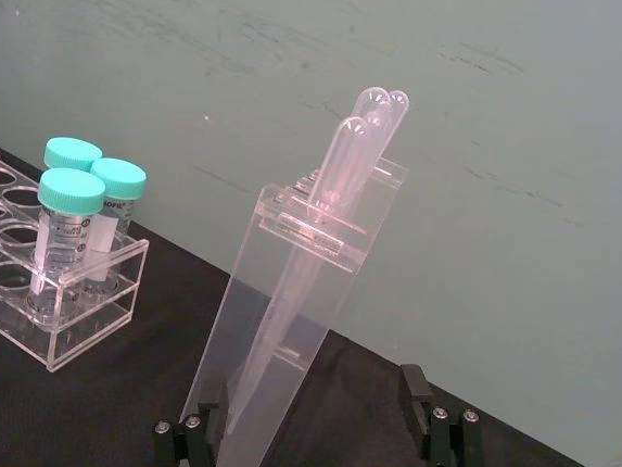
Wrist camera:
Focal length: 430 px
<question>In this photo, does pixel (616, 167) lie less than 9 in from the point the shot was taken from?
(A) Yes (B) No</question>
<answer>B</answer>
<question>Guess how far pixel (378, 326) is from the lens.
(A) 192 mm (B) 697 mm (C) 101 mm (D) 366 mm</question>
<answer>B</answer>
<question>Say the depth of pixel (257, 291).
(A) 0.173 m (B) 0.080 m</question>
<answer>A</answer>
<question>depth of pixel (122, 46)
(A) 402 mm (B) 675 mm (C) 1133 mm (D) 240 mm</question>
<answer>B</answer>
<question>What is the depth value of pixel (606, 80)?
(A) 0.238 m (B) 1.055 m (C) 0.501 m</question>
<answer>C</answer>
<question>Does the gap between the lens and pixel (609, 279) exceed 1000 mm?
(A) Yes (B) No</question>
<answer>B</answer>
